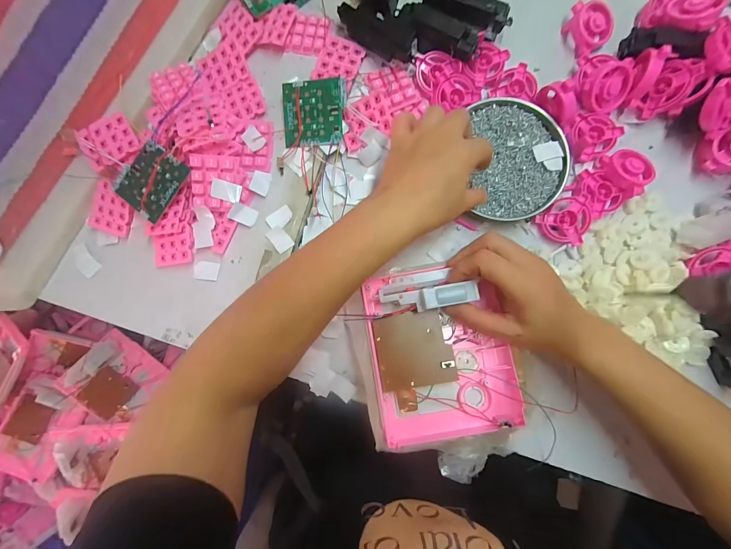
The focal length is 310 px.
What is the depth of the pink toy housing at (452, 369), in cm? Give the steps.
Endpoints: (418, 267), (455, 440)
Real span: about 17.1 cm
Span in pixels = sqrt((455 - 418)^2 + (440 - 267)^2) = 177 px
Distance from the camera = focal length * real span / span in pixels = 310 * 17.1 / 177 = 29.9 cm
